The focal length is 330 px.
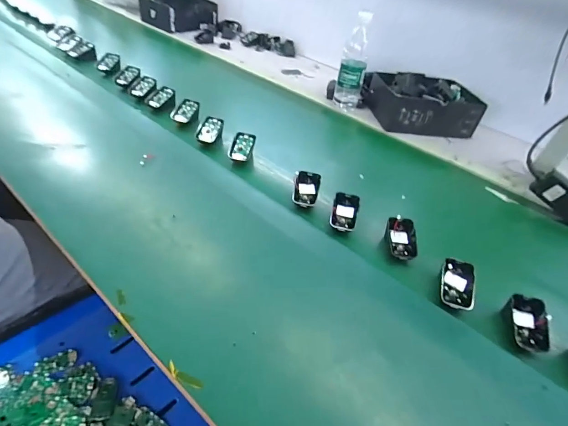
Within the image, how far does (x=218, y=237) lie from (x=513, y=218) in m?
0.61

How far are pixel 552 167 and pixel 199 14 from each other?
1291 millimetres

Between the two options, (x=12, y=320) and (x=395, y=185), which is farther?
(x=395, y=185)

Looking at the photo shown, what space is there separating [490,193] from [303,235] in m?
0.47

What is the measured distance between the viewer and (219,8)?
1.31 metres

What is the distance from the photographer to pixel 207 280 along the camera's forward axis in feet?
1.91

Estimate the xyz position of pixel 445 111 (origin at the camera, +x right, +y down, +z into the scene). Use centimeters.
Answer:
(39.3, -24.7, 79.0)

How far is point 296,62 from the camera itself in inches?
44.51

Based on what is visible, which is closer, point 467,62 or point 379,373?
point 379,373

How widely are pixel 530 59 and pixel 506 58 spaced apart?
0.215ft

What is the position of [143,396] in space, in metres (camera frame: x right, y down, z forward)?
(-0.236, 0.308, 0.547)

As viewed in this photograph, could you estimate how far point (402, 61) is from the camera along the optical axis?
1.03m

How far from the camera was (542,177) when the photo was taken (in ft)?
2.09

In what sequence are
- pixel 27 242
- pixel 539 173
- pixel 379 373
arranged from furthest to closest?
pixel 539 173 > pixel 27 242 > pixel 379 373

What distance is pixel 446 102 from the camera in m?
0.79

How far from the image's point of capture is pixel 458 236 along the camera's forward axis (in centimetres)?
83.5

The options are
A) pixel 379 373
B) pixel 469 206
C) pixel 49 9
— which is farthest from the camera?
pixel 49 9

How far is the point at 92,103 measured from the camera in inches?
31.52

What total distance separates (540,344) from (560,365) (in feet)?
0.10

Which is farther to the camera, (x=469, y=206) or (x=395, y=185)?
(x=395, y=185)

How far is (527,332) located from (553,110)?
1.534 feet

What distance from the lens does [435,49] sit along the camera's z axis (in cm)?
94.3

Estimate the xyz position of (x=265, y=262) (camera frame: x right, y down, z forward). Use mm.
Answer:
(-33, 86, 574)
